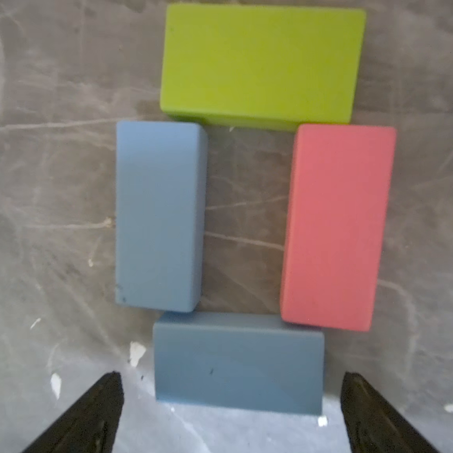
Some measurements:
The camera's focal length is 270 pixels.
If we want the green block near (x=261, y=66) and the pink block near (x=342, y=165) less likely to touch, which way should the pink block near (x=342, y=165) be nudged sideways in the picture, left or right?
right
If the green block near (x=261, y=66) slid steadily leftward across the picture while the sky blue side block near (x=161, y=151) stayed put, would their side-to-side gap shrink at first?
yes
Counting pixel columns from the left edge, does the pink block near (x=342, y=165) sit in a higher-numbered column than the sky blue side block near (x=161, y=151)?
yes
